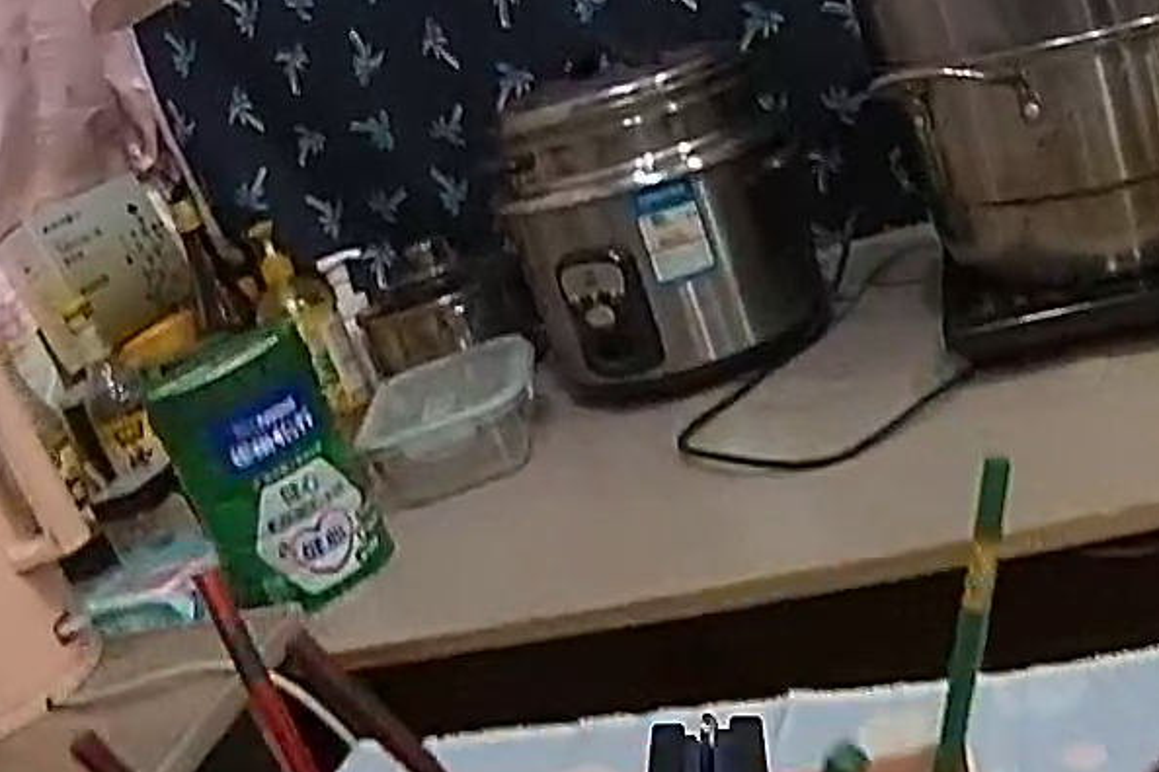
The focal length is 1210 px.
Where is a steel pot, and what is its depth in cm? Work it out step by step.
Pixel: (654, 195)
Edge pixels: (621, 68), (703, 384)
Span in pixels = √((703 - 621)² + (384 - 68)²) = 326 px
Physical span ≈ 26.1 cm
Depth = focal length × physical span / span in pixels = 1210 × 26.1 / 326 = 96.9 cm
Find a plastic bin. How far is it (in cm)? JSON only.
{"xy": [447, 425], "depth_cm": 92.3}
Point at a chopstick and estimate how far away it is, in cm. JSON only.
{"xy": [264, 706], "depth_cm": 33.6}
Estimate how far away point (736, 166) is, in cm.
94.8
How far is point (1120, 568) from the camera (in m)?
0.739
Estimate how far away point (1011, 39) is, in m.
0.742
